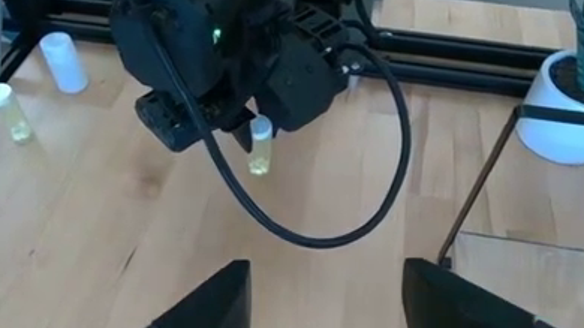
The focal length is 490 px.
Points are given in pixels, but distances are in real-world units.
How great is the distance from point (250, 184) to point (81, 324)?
198 mm

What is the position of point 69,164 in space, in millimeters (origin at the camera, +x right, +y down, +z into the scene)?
(-230, 0, 498)

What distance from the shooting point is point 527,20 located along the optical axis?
26.71 inches

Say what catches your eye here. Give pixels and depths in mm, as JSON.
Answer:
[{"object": "white bottle", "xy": [65, 62], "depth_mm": 550}]

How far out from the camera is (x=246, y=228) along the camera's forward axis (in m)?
0.450

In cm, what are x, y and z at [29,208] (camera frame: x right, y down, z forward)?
(-25.4, 4.4, 46.1)

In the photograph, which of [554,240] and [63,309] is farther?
[554,240]

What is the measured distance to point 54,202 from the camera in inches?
18.35

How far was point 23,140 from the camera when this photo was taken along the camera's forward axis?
51.9cm

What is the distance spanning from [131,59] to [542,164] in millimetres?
427

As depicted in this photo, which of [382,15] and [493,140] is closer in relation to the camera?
[493,140]

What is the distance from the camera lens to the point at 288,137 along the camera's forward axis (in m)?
0.528

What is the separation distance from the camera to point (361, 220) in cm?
45.7

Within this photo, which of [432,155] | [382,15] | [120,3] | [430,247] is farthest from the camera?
[382,15]

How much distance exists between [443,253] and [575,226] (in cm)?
14.9

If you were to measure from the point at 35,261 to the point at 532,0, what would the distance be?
2.424 m

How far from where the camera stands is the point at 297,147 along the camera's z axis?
518 millimetres

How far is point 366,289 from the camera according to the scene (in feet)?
1.344
